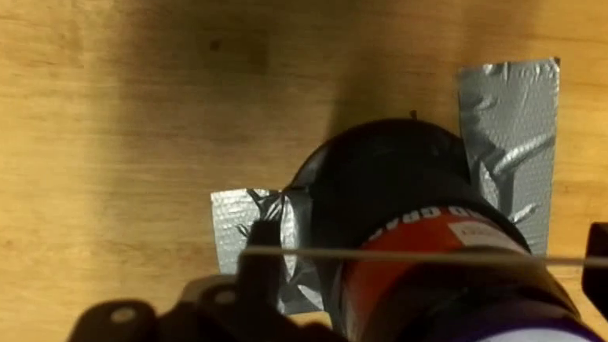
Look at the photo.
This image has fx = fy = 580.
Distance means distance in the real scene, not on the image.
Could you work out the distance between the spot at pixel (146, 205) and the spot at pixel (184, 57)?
~7.0 centimeters
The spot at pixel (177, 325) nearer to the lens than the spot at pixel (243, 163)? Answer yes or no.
Yes
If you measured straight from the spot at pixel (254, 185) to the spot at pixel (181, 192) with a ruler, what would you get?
~3.3 centimeters
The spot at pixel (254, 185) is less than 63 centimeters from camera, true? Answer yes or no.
Yes
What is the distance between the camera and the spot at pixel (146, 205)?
~26.3 centimeters
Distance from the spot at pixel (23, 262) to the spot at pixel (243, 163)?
~10.9 centimeters
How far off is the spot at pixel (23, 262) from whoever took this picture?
~26.6 centimeters
